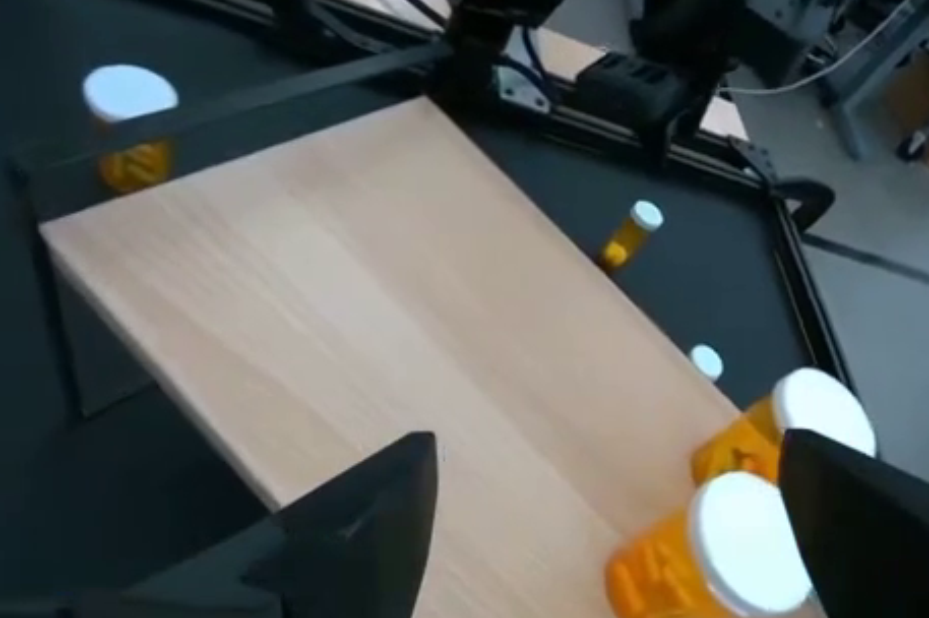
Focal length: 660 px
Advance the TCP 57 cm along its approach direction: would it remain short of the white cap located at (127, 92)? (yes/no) no
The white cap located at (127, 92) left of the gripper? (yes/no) yes
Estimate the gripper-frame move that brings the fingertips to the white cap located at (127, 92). left: 24.6 cm, up: 5.9 cm and forward: 29.8 cm
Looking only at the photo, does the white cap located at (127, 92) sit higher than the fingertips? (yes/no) yes
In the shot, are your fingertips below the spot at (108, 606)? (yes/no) no
